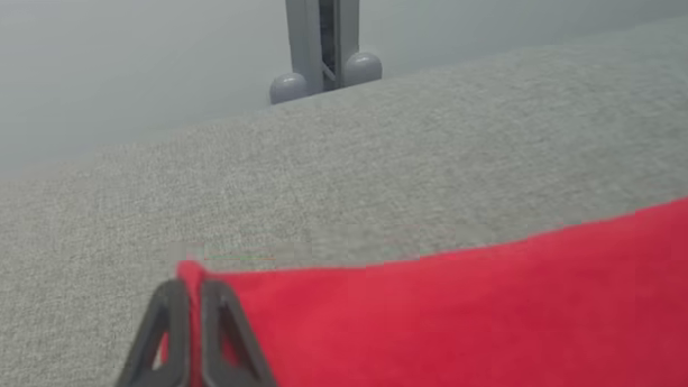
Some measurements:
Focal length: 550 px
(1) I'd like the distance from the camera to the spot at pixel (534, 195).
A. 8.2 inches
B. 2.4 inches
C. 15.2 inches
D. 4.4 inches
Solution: A
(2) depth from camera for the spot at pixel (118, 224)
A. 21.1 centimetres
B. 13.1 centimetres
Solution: A
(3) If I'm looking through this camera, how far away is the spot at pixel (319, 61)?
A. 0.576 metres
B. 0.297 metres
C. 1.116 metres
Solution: A
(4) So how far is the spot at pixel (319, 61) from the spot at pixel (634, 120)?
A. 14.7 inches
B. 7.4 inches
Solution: A
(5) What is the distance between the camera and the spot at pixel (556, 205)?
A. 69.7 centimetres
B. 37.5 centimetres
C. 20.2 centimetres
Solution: C
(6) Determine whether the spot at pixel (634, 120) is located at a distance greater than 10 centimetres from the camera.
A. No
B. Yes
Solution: B
